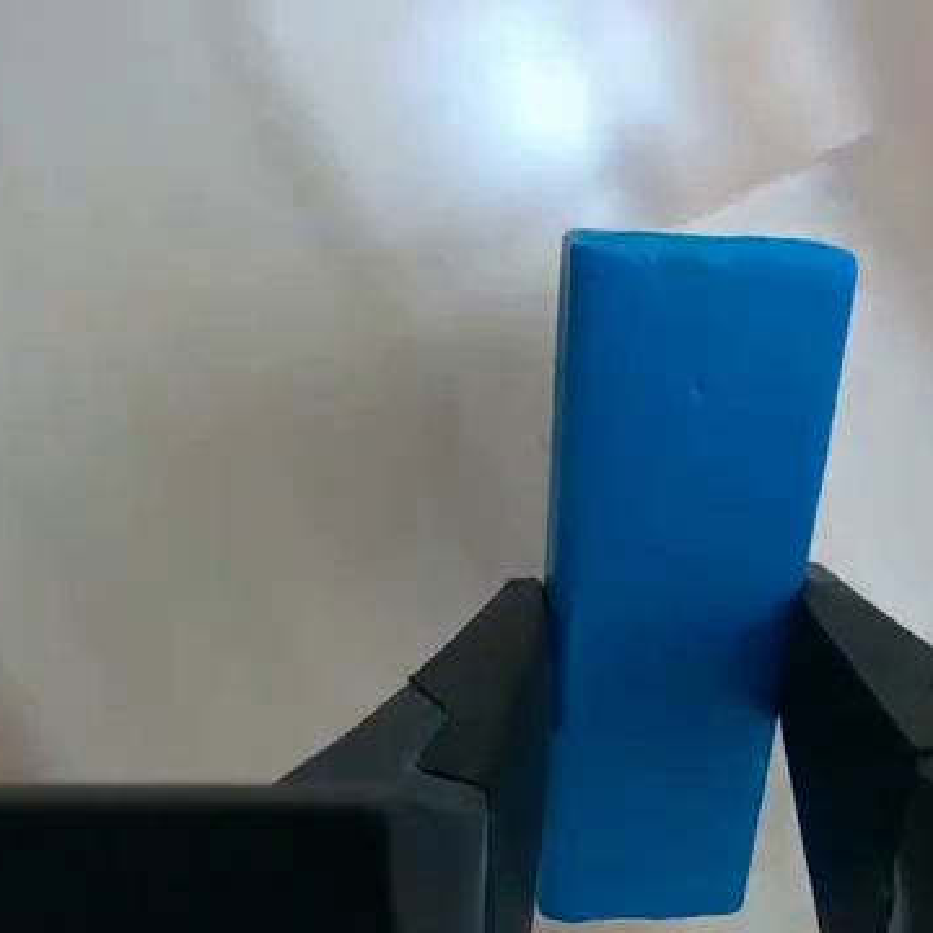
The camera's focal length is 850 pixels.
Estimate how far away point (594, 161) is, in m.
0.14
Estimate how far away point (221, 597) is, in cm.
14.6
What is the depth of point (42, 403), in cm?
13.5
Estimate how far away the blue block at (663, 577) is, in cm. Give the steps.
True span ~ 2.8 cm
Edge pixels: (549, 568), (802, 589)
Span in the image = sqrt((802 - 549)**2 + (589 - 568)**2) = 254 px
Distance from the camera = focal length * true span / span in the image = 850 * 2.8 / 254 = 9.4 cm
